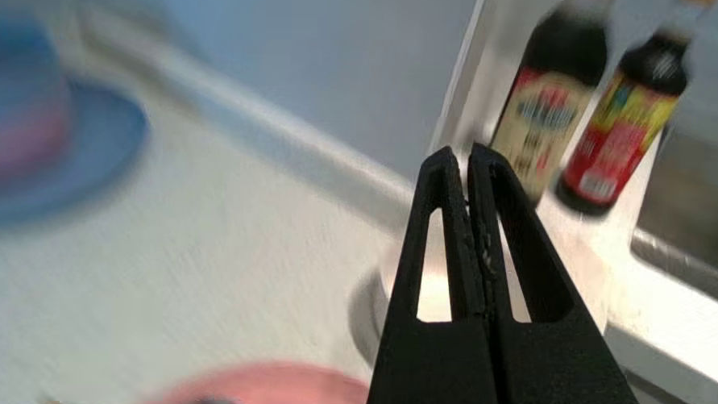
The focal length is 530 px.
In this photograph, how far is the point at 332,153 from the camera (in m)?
0.496

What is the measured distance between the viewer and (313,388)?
349mm

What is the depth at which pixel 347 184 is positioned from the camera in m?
0.494

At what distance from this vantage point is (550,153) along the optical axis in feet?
1.591

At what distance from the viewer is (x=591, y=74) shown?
423mm

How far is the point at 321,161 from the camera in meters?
0.502

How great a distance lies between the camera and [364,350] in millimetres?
383

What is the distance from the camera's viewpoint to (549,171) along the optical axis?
1.659 ft
